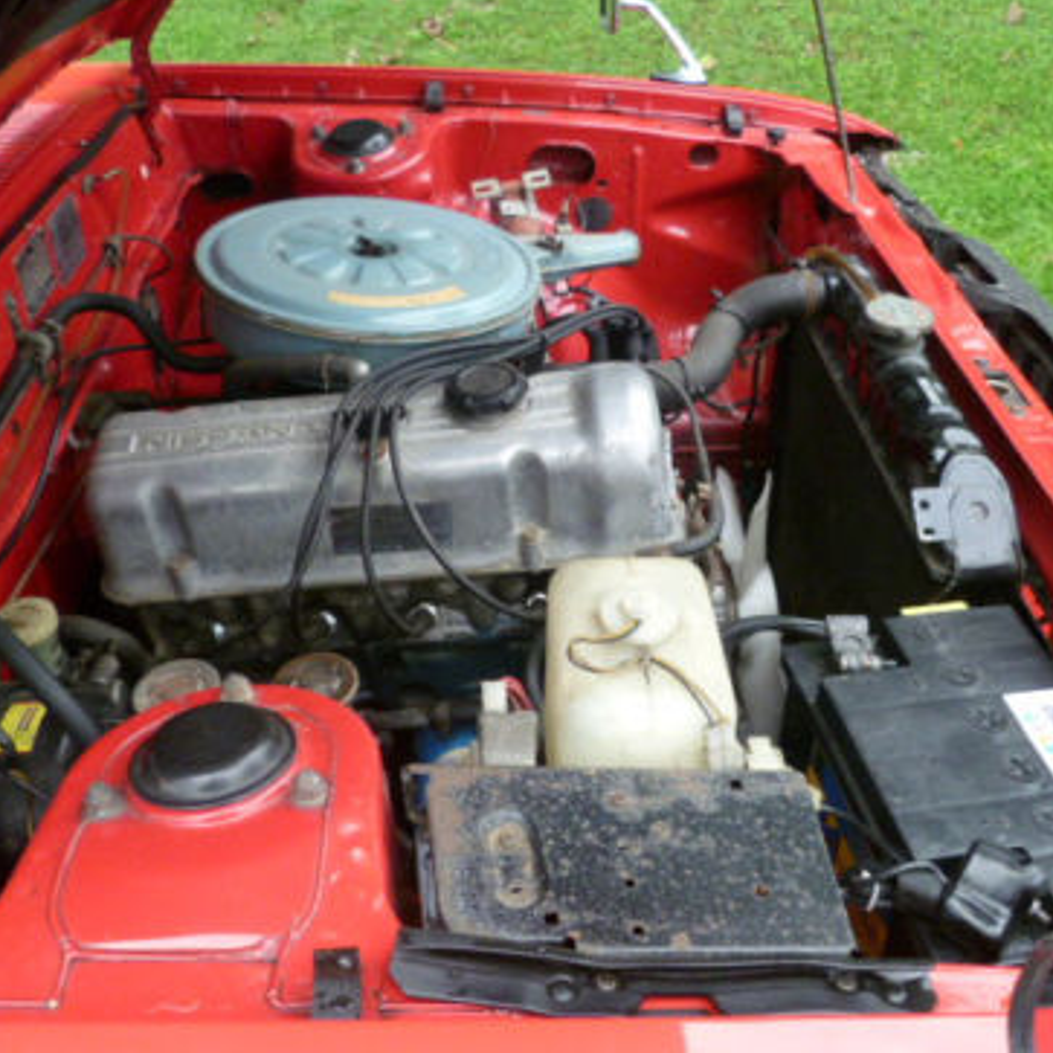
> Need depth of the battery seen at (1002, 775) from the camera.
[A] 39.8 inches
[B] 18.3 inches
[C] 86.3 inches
A
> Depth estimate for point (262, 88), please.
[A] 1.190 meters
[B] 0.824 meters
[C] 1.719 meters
C
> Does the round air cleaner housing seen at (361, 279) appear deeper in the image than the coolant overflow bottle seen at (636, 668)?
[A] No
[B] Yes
B
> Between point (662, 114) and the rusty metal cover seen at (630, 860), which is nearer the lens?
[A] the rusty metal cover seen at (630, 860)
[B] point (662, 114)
A
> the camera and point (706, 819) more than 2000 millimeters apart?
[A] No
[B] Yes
A
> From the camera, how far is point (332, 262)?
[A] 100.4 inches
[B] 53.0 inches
B
